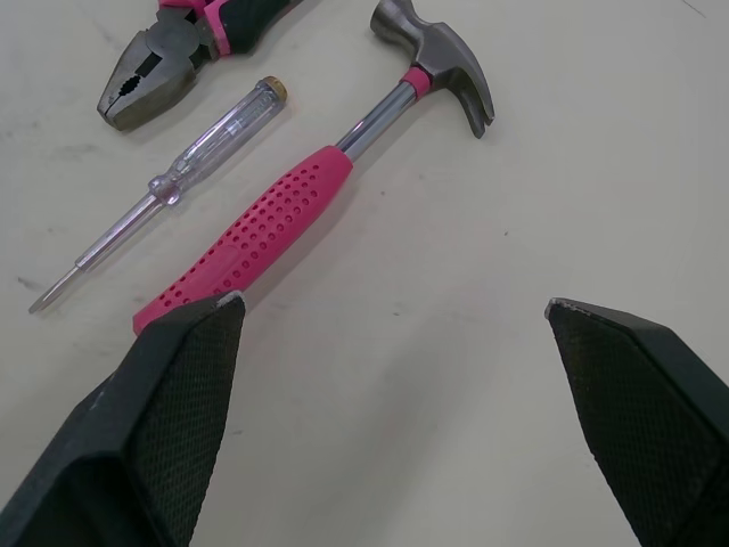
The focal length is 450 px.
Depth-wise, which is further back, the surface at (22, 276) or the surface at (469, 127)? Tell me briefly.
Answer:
Farther: the surface at (469, 127)
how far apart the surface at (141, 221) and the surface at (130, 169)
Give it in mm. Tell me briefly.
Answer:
Estimated: 25 mm.
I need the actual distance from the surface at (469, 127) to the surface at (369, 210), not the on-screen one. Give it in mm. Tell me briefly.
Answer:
Estimated: 66 mm.
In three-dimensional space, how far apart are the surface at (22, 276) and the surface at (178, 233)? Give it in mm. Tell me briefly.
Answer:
About 59 mm apart.
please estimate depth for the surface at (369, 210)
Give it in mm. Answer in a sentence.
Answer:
It's 196 mm away.
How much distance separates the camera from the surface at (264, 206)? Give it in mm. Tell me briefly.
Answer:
Around 171 mm.
